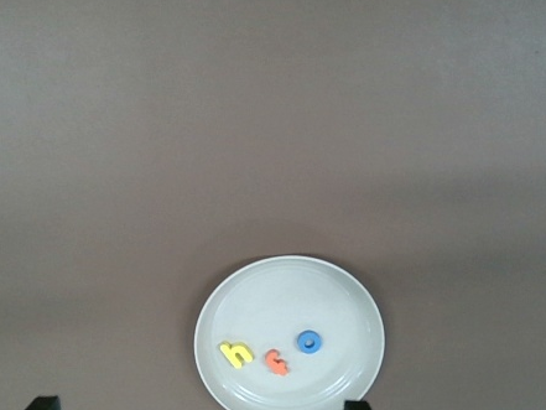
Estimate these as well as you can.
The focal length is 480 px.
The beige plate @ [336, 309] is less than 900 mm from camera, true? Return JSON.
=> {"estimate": true}
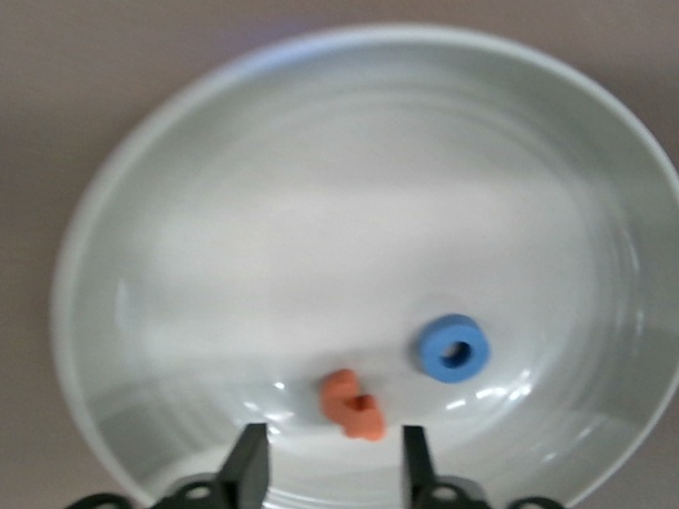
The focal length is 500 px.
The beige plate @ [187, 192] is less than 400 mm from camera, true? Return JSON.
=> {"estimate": true}
